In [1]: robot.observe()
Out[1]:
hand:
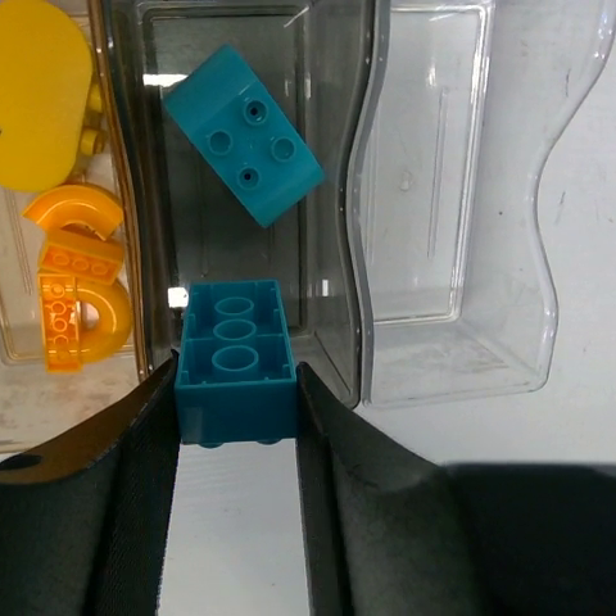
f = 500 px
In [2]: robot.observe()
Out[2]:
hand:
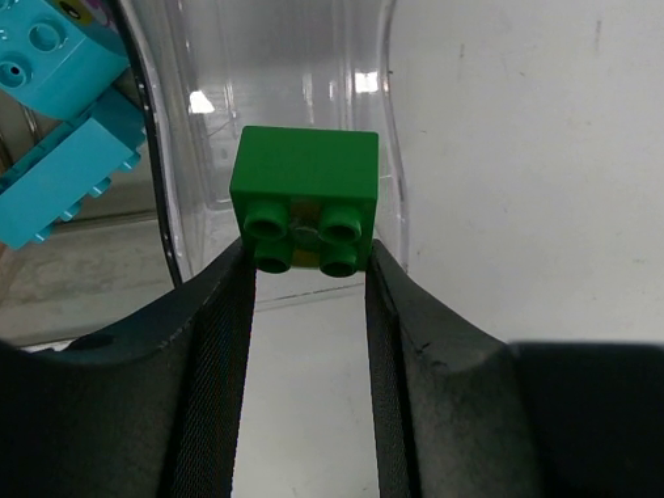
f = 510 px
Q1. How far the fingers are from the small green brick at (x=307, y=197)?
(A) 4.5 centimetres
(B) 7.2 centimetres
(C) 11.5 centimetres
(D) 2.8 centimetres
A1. A

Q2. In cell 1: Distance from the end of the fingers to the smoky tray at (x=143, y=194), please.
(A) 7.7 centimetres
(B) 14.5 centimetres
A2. A

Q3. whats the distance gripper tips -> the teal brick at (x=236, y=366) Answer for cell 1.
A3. 0.9 centimetres.

